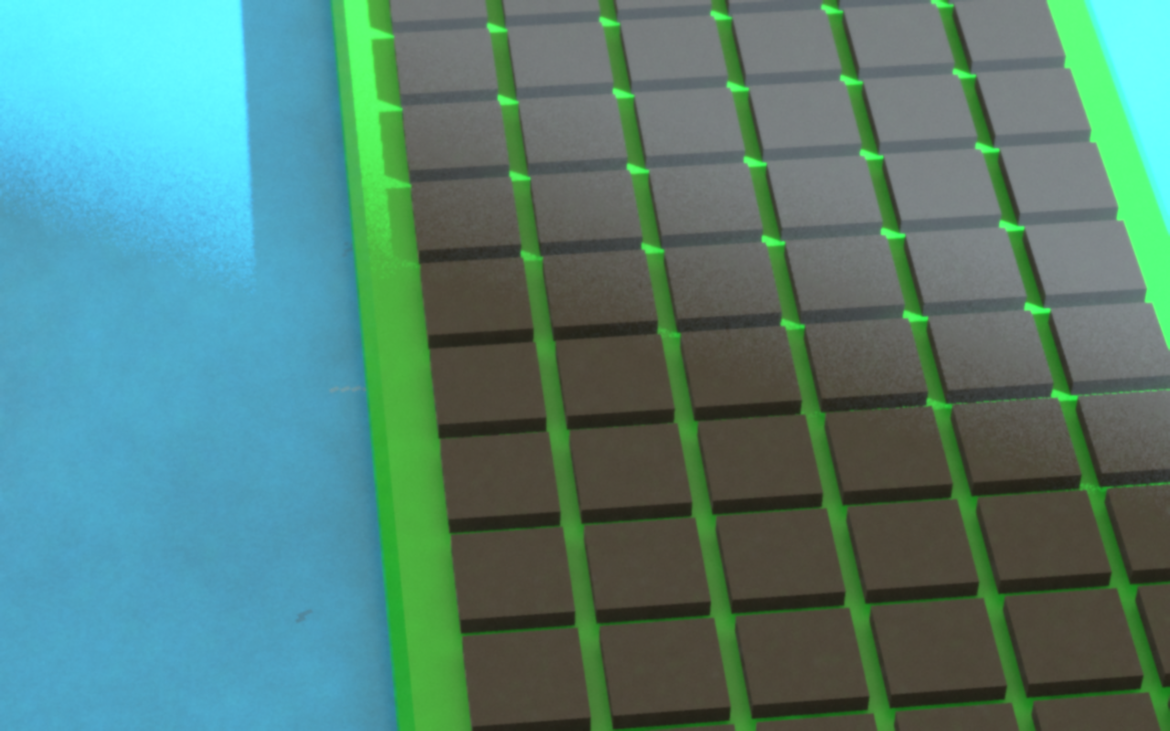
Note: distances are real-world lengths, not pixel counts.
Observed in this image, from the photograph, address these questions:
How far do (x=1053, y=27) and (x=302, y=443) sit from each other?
14.8 cm

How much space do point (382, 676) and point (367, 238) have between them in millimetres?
79

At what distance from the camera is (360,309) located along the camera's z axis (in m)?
0.50

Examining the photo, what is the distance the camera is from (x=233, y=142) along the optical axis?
0.54 meters

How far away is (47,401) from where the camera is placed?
497mm

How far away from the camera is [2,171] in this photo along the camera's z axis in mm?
535

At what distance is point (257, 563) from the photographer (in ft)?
1.55

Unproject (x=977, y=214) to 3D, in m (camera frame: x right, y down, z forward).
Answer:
(0.062, -0.024, 0.506)

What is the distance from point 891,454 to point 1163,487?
3.9 centimetres

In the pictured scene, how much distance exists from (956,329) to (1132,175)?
5.1 cm

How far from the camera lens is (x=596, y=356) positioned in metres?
0.48

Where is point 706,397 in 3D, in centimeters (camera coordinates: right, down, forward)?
(1.8, 0.5, 47.6)

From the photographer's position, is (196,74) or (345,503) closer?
(345,503)

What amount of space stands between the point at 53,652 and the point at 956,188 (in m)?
0.16

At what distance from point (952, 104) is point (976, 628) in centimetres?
11.3

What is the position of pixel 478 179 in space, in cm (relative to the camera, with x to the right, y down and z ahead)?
(-1.7, -3.0, 51.0)

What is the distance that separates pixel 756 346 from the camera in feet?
1.59

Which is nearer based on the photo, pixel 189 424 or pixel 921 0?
pixel 189 424

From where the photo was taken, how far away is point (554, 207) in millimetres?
506

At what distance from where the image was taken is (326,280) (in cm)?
51.8
